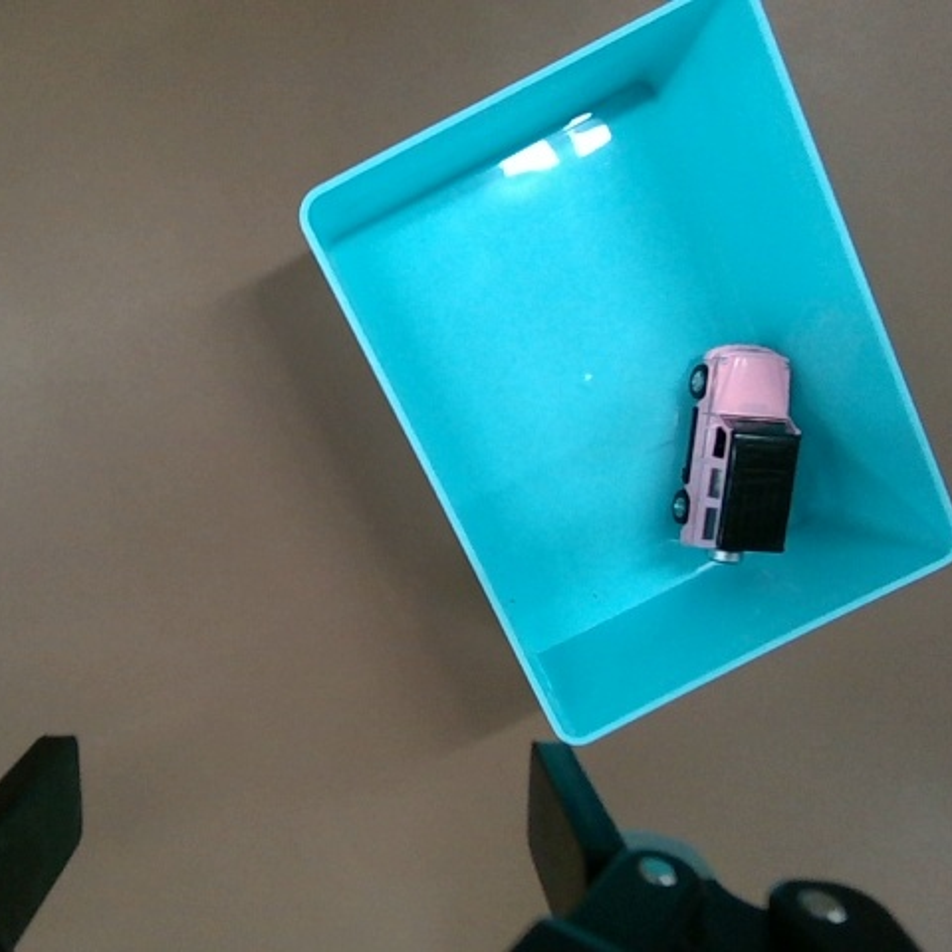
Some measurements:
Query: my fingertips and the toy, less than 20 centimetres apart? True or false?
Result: False
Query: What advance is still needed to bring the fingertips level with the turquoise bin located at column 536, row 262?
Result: 28.6 centimetres
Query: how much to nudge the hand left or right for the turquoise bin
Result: 11.2 centimetres right
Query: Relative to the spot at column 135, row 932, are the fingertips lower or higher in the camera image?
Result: Higher
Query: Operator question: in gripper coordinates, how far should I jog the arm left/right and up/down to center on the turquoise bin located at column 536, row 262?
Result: 11.2 centimetres right and 14.9 centimetres up
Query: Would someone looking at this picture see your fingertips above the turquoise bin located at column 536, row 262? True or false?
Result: False
